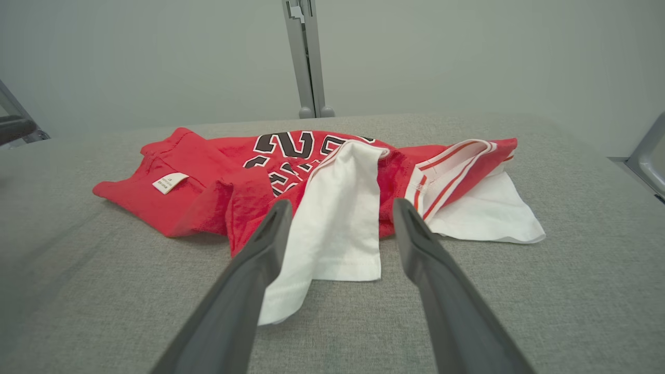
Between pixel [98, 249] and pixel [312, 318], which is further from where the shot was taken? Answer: That would be pixel [98, 249].
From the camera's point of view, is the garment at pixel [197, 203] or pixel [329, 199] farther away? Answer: The garment at pixel [197, 203] lies farther out.
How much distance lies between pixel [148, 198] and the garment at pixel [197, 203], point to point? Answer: It's about 0.091 meters.
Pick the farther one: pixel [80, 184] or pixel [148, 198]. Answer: My answer is pixel [80, 184].
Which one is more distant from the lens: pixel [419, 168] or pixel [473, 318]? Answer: Farther: pixel [419, 168]
